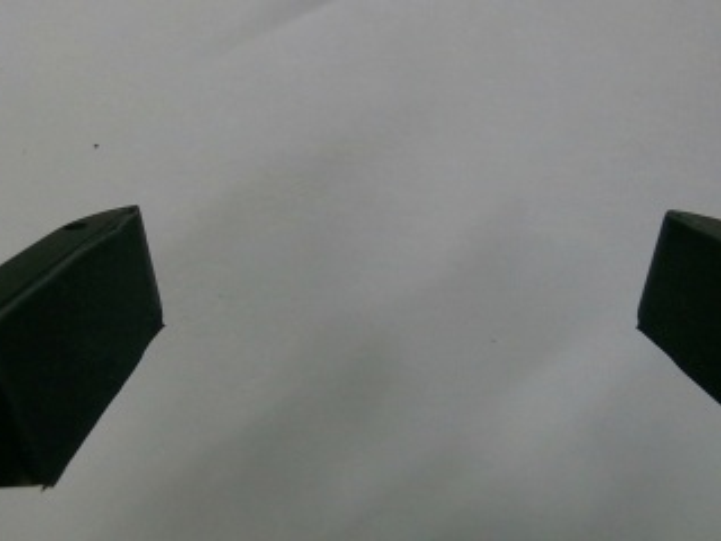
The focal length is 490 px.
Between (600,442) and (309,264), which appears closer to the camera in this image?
(600,442)

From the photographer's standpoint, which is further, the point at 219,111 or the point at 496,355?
the point at 219,111

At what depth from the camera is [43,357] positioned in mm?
64

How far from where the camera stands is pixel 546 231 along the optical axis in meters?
0.171

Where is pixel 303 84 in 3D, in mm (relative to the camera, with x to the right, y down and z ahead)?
(-24, -77, 203)

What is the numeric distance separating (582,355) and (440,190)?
7.5 centimetres

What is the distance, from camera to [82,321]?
7.1 cm

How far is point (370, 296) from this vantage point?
6.51 inches

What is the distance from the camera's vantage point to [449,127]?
19.1 cm

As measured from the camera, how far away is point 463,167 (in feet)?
0.602

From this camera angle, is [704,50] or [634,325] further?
[704,50]

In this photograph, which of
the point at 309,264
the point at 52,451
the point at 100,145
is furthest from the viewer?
the point at 100,145

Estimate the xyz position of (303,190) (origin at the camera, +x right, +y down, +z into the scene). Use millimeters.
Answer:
(-21, -30, 183)

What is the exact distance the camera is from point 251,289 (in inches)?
6.65

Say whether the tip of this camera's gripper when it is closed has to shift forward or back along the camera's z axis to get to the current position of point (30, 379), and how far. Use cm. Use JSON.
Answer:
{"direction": "back", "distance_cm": 4.6}

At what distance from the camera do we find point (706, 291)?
0.251 feet

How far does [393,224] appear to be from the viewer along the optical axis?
6.91 inches

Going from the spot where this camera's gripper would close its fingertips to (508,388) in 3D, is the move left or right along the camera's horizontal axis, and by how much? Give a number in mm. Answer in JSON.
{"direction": "right", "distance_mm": 39}

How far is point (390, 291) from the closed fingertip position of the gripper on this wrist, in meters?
0.059

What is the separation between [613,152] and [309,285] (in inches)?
4.92

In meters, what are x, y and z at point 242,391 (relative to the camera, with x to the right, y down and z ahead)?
(-0.037, 0.038, 0.155)

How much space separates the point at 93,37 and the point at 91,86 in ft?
0.096

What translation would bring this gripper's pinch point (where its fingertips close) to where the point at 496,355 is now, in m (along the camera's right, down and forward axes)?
(0.036, 0.032, 0.048)

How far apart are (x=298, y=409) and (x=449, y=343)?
5.2cm

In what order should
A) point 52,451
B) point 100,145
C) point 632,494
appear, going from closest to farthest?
1. point 52,451
2. point 632,494
3. point 100,145

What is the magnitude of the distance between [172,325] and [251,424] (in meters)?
0.044

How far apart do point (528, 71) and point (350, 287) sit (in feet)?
0.393
